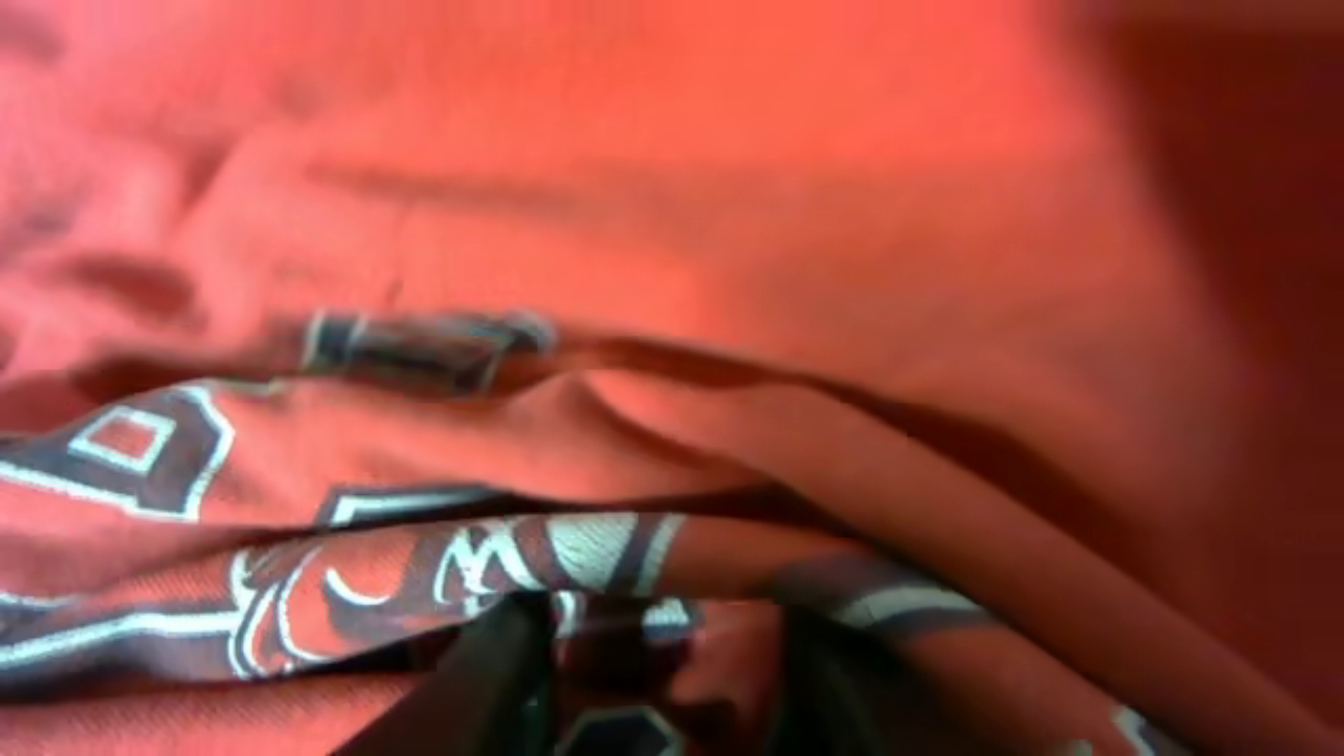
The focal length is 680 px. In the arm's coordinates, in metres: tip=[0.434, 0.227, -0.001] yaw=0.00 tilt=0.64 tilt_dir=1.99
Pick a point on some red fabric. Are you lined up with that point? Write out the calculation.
Red fabric: pixel (916, 240)
Where the gripper would land if lowered straight down: (664, 625)
Offset right in the image ~ 0.036 m
Offset up in the image ~ 0.055 m
Image right, in the arm's axes = (cos(yaw), sin(yaw)) = (cos(0.00), sin(0.00)) = (1.000, 0.000)
Image up, in the arm's axes = (-sin(yaw), cos(yaw)) = (0.000, 1.000)
Move = offset right * image right + offset up * image up = 0.036 * (1.000, 0.000) + 0.055 * (0.000, 1.000) = (0.036, 0.055) m
Goal = tip + move = (0.434, 0.227) + (0.036, 0.055) = (0.470, 0.282) m
Distance to move = sqrt(0.036**2 + 0.055**2) = 0.066 m
Lined up (within 0.02 m)? 0.066 >= 0.02, so no
